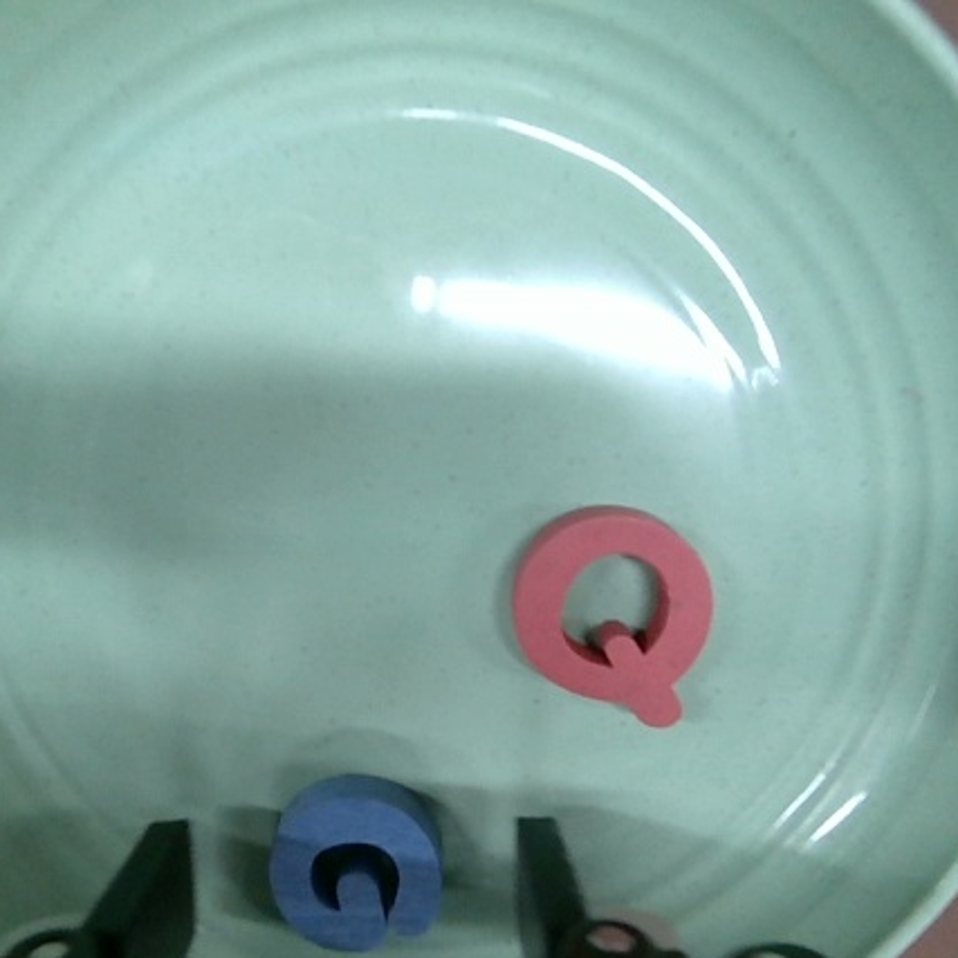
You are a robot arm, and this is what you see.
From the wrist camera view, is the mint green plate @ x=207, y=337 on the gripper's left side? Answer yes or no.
yes
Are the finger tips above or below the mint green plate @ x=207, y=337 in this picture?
below
